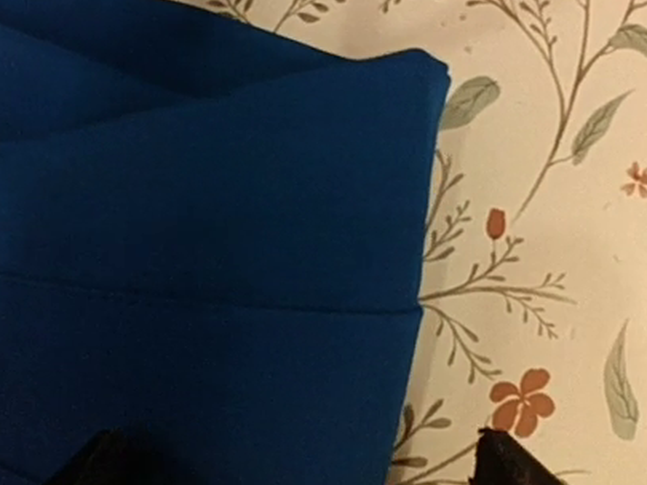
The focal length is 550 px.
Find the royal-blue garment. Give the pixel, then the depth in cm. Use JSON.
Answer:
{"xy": [146, 241], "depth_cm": 10.7}

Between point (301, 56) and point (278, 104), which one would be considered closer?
point (278, 104)

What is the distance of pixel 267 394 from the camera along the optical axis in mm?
100

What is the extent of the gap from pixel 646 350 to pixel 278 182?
0.352 feet

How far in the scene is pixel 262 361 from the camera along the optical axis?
10.1 centimetres

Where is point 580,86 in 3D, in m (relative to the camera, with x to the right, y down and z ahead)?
(0.076, -0.044, 0.143)

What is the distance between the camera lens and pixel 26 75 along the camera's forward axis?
0.452 ft

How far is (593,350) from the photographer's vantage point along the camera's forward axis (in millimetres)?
131

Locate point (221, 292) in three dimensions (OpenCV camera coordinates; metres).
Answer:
(-0.020, 0.010, 0.103)

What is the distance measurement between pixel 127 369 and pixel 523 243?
0.335 ft

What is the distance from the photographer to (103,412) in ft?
0.333

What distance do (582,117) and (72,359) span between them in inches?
5.70

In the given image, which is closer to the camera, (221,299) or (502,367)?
(221,299)

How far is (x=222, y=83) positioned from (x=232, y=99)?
0.039 meters

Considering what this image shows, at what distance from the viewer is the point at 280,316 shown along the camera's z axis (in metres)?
0.102

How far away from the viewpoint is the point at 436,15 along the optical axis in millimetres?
153

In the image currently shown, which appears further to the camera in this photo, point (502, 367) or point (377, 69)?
point (502, 367)

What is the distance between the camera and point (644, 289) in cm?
13.1
